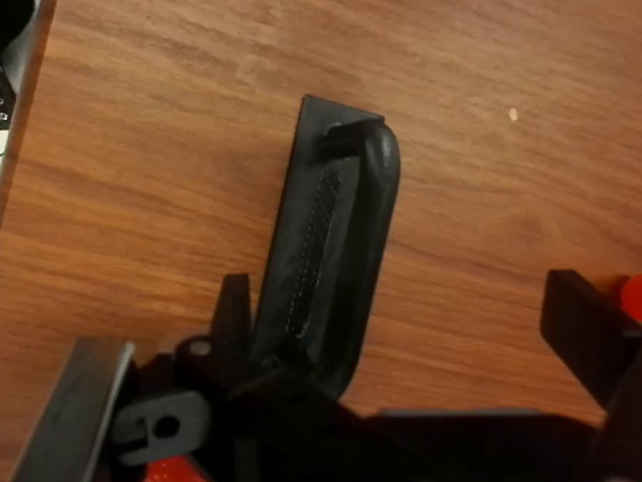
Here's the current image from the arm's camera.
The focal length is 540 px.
From where the camera stands, is the spot at (162, 233) or the spot at (510, 193) closer?
Answer: spot at (162, 233)
Distance between the spot at (162, 233) and the spot at (622, 271) please
In cm, please. Round it. Leave out the unit.
Answer: 21
Camera-to-spot at (368, 241) range? In cm, please. Round it. Leave out the unit.
Answer: 17
In this picture, how far from the camera is the spot at (71, 377)? In cm, please. Round it. Leave out the unit.
Answer: 10
distance from camera to the spot at (398, 90)? In cm, please. Round it. Leave out the unit.
Answer: 22
